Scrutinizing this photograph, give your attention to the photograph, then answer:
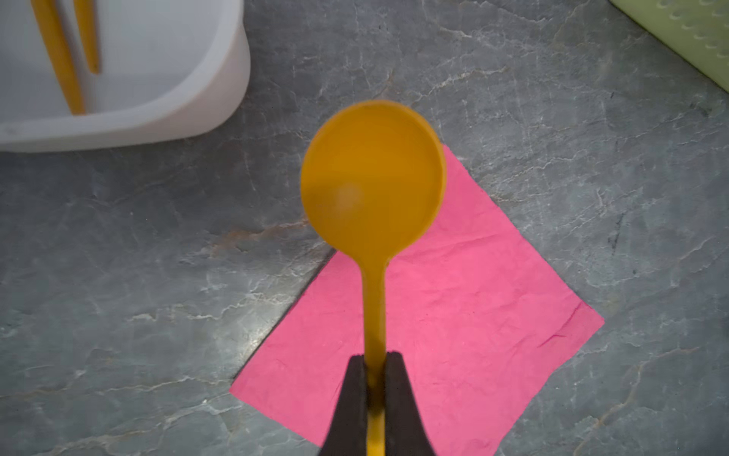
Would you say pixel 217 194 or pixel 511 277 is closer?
pixel 217 194

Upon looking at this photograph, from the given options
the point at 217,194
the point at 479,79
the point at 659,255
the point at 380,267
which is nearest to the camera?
the point at 380,267

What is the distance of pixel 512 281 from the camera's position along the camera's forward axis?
19.9 centimetres

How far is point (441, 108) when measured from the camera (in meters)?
0.18

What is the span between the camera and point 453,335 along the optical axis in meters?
0.19

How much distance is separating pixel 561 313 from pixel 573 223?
0.228 ft

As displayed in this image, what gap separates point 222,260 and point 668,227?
37.2 cm

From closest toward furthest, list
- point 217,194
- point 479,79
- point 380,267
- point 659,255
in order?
1. point 380,267
2. point 217,194
3. point 479,79
4. point 659,255

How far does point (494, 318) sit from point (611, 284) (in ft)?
0.39

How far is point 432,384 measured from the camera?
0.628ft

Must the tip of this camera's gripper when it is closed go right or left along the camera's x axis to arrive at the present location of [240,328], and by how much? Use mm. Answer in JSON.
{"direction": "left", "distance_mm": 81}

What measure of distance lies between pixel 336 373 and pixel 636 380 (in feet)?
0.93

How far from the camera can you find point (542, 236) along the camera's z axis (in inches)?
8.07

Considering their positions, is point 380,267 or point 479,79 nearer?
point 380,267

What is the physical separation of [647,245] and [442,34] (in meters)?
0.25

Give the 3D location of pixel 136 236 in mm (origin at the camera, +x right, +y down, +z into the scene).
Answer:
(-134, 6, 147)

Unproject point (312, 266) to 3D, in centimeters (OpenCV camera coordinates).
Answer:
(-3.7, 2.6, 16.9)

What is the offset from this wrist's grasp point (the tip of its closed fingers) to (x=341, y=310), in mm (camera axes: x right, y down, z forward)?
(-18, 3, 78)

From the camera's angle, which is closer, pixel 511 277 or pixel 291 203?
pixel 291 203

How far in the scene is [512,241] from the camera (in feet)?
0.64

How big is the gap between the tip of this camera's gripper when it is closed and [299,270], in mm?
88

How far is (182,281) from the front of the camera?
6.04 inches

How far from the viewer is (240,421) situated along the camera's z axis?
167mm

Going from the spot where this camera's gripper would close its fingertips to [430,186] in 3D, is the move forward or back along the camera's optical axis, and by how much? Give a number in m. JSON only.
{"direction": "back", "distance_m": 0.022}

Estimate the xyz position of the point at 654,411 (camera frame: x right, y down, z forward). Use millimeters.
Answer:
(278, 171, 250)

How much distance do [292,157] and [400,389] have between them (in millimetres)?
134

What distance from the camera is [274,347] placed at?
166mm
